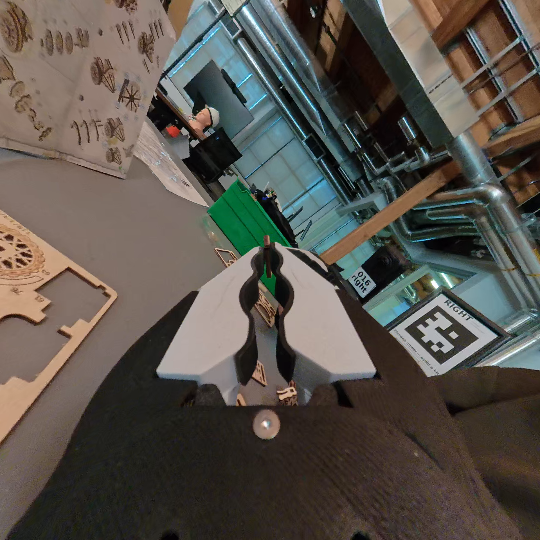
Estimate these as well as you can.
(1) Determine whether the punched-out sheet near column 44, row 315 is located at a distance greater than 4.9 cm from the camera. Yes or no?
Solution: Yes.
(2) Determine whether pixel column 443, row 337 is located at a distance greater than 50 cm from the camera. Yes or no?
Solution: Yes.
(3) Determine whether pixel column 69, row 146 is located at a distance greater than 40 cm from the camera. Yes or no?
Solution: No.
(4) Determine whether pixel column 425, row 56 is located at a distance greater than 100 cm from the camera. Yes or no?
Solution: Yes.
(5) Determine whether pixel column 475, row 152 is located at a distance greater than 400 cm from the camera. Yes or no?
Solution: No.
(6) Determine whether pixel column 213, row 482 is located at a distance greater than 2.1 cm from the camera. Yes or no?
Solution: Yes.
